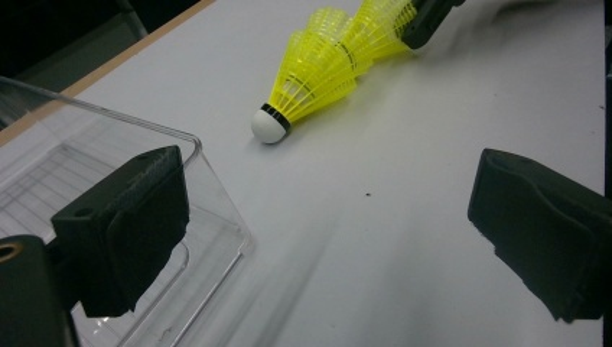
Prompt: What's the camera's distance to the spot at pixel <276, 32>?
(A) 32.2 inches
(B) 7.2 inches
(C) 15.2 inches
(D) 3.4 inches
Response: C

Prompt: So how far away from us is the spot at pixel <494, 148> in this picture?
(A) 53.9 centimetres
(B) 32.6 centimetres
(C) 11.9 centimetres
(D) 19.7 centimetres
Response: D

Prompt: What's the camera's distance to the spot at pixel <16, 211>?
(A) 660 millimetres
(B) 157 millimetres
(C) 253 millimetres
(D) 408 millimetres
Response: C

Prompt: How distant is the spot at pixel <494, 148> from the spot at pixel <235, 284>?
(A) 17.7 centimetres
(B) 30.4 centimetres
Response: A

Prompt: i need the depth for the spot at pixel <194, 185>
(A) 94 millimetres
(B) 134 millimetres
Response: B

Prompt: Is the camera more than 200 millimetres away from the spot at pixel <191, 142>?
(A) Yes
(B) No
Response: B

